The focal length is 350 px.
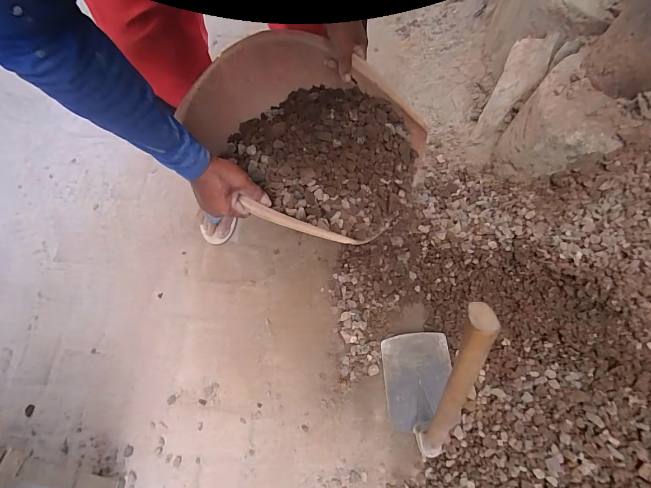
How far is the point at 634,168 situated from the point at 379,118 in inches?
22.02

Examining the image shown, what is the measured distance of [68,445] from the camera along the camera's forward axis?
0.858 metres

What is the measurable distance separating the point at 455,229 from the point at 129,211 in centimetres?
95.8

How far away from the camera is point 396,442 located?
85.9cm

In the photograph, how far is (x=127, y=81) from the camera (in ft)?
1.404

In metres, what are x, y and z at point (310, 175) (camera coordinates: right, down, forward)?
(-0.027, -0.124, 0.622)

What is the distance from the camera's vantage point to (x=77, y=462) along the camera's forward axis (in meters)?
0.851

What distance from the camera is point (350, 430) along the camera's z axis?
0.862 metres

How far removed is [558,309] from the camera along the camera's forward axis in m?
0.769

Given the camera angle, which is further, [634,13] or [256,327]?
[256,327]

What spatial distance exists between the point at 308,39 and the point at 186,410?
2.928 feet

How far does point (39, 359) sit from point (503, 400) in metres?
1.190

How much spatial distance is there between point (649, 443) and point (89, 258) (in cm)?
137.6

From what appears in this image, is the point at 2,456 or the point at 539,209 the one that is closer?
the point at 2,456

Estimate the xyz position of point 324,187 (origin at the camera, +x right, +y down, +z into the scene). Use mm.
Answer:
(-2, -102, 624)

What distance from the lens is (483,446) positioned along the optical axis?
0.799 m

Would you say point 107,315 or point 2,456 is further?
point 107,315

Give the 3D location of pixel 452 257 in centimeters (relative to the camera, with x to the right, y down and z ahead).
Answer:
(33.9, 3.6, 92.2)

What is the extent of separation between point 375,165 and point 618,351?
2.005 feet

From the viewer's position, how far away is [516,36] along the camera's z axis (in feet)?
3.003

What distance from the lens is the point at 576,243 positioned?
0.743 metres

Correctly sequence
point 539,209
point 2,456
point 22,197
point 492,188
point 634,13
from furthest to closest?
point 22,197, point 492,188, point 539,209, point 634,13, point 2,456

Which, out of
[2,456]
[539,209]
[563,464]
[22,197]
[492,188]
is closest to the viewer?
[2,456]
